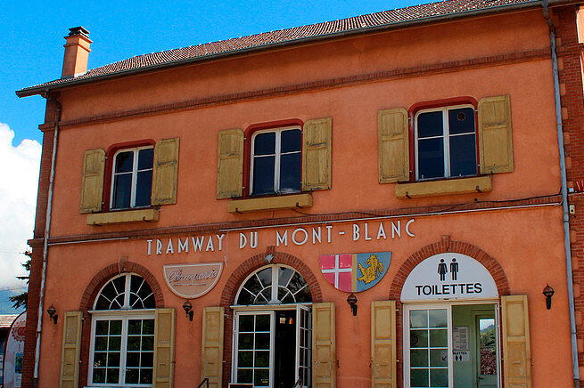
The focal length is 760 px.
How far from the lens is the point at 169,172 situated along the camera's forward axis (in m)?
15.6

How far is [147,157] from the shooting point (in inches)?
645

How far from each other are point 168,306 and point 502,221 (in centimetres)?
659

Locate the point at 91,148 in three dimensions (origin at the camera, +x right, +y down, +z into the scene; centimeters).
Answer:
(-442, -101, 1671)

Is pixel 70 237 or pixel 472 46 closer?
pixel 472 46

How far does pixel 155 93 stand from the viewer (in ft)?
53.4

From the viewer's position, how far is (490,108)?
1299 centimetres

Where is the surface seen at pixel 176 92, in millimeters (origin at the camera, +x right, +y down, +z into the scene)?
(-2455, -2162, 16064)

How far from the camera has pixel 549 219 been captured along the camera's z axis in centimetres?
1223

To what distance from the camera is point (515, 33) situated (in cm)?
1319

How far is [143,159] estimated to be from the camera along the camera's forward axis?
1643cm

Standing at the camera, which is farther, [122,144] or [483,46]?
[122,144]

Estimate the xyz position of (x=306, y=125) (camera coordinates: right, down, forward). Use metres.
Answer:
(0.27, -1.29, 14.42)

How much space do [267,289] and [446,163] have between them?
402 centimetres

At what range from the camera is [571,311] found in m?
11.7

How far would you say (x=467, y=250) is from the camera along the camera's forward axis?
41.4ft

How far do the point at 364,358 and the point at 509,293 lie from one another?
264 centimetres

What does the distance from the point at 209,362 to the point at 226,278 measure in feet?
5.23

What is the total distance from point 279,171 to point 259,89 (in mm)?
1711

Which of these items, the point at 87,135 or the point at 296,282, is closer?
the point at 296,282

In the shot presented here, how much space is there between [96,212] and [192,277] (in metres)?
2.82
